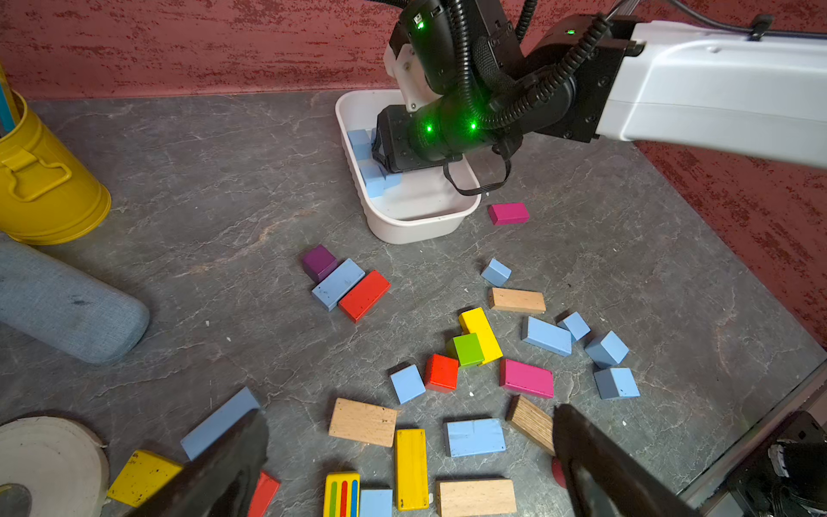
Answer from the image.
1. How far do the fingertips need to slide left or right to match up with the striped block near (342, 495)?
5.7 centimetres to the left.
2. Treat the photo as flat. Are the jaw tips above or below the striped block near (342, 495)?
Above.
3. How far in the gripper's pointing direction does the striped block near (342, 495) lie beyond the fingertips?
6.9 centimetres.
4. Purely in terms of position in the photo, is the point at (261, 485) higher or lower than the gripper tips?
Lower.
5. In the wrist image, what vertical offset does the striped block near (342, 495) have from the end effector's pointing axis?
18.7 centimetres down.
